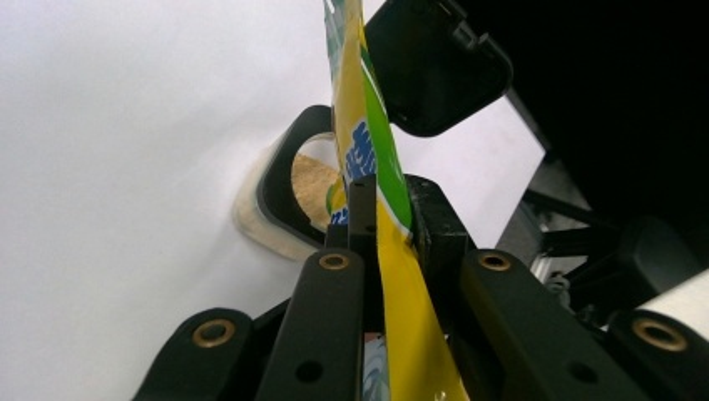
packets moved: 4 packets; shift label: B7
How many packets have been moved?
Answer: 4 packets
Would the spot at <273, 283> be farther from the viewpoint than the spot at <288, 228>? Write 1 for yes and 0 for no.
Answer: 1
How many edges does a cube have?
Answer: 12 edges
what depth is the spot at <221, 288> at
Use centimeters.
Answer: 23.9
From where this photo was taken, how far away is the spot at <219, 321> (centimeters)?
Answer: 6.3
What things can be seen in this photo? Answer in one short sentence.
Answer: A gripper holds a colourful packet over a container with an open black lid on a white surface, with a dark chair-like shape behind.
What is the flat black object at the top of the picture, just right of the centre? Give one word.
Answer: Lid
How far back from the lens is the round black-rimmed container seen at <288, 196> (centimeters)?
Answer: 18.7
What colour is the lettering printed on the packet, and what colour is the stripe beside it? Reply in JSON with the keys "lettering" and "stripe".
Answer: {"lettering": "blue", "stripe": "green"}
